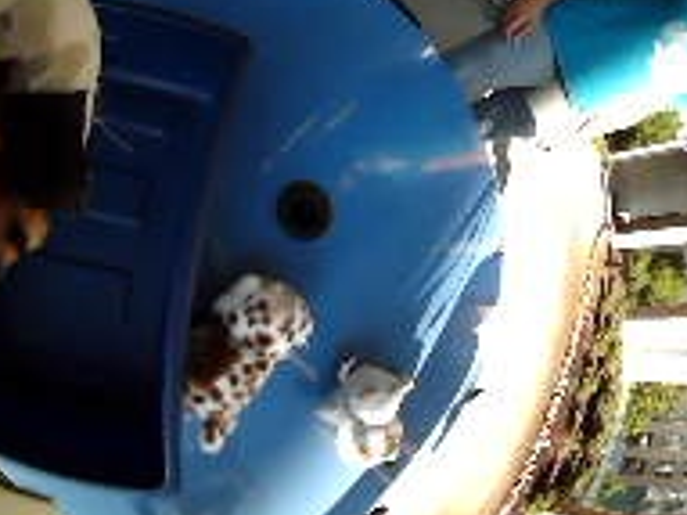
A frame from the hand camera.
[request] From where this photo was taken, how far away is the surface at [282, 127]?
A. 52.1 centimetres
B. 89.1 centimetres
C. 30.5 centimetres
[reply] C
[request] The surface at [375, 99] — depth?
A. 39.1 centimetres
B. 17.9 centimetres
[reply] A
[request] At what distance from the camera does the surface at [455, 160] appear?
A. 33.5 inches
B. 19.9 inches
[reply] B
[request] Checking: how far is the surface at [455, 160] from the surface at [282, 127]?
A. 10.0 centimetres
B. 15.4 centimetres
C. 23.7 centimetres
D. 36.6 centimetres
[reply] D
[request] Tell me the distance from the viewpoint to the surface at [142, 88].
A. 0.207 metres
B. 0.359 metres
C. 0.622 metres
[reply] A
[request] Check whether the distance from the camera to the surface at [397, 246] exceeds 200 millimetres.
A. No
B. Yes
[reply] B
